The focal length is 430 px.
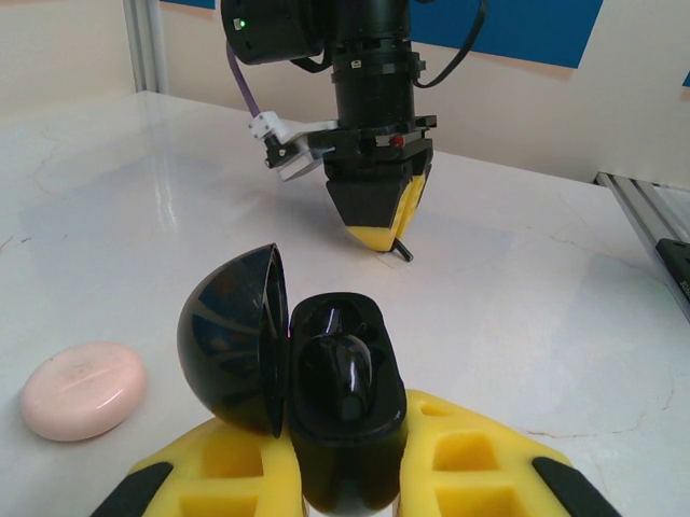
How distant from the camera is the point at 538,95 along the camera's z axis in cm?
57.3

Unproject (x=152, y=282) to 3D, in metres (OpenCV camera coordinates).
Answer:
(-0.128, 0.017, 0.281)

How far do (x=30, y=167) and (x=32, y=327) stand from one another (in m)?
0.247

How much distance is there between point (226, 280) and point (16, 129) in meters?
0.563

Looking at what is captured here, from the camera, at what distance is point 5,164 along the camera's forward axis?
0.406 meters

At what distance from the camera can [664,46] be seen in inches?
20.08

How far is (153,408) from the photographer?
0.662 feet

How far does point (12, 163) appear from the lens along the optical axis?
40.7 cm

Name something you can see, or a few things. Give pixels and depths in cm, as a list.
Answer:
- pale pink oval case [83, 390]: 18.2 cm

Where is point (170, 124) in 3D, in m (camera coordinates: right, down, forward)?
(-0.231, -0.176, 0.557)

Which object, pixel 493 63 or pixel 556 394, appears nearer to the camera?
pixel 556 394

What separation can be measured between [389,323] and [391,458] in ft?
0.687

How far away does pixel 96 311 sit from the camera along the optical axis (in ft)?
0.829

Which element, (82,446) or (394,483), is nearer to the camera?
(394,483)

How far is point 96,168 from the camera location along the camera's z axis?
42.0 centimetres

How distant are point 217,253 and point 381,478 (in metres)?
0.274

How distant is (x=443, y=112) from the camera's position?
2.029 feet

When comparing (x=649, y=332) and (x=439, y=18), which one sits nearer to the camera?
(x=649, y=332)
